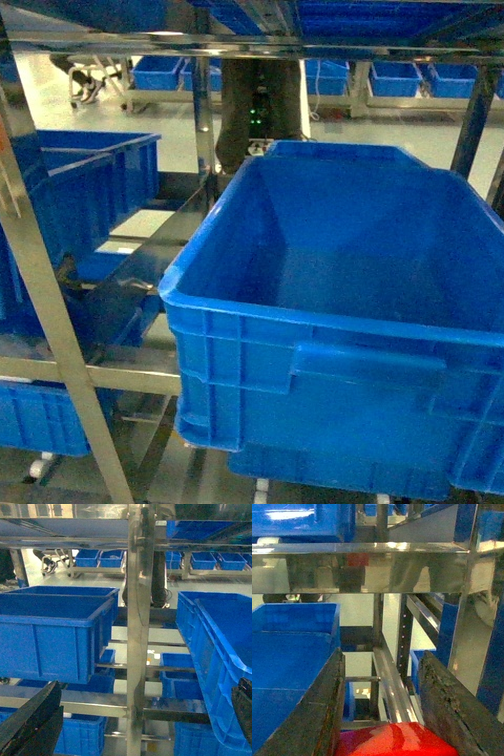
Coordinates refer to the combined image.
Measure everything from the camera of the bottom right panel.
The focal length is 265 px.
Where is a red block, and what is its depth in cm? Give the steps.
Position in the image: (395, 741)
Opposite edges: (339, 738), (441, 738)
Span in the image = 441 − 339 = 102 px
True span ≈ 2.9 cm
Distance from the camera = focal length × true span ÷ span in the image = 265 × 2.9 ÷ 102 = 7.5 cm
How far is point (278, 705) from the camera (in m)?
0.64
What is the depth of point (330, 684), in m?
0.08
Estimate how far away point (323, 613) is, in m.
1.05
